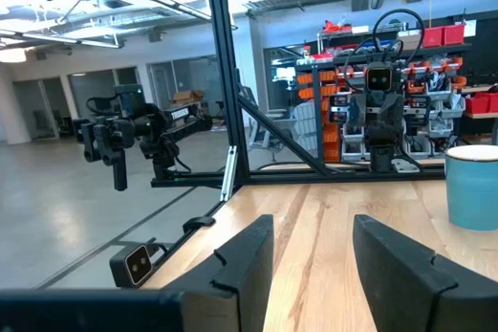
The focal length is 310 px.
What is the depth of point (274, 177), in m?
0.798
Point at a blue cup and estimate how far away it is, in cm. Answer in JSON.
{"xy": [479, 164], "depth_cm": 43.8}
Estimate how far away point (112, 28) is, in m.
4.822
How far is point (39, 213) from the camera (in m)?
3.237
